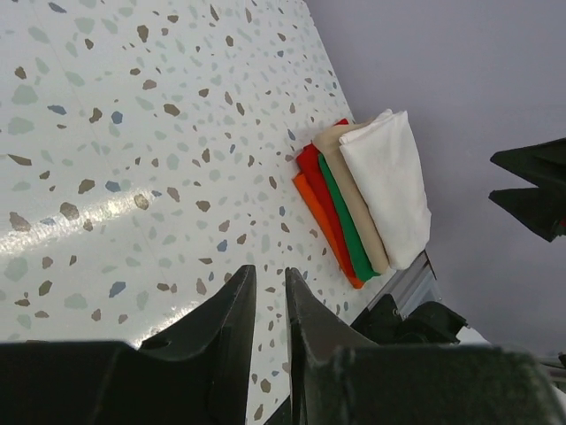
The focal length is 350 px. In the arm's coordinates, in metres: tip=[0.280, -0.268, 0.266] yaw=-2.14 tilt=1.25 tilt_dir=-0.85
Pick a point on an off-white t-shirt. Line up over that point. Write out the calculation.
Off-white t-shirt: pixel (389, 181)
Where the gripper would land: (104, 300)
Offset right in the picture ≈ 0.351 m
Offset up in the picture ≈ 0.188 m
Picture right, in the arm's axes = (cos(yaw), sin(yaw)) = (cos(-2.14), sin(-2.14)) = (-0.539, -0.842)
Picture up, in the arm's axes = (-sin(yaw), cos(yaw)) = (0.842, -0.539)
Move = offset right × picture right + offset up × picture up = 0.351 × (-0.539, -0.842) + 0.188 × (0.842, -0.539) = (-0.031, -0.397) m
Goal = tip + move = (0.280, -0.268) + (-0.031, -0.397) = (0.249, -0.665) m
Distance to move = √((-0.031)² + (-0.397)²) = 0.398 m
Already lined up (within 0.02 m)? 0.398 ≥ 0.02, so no
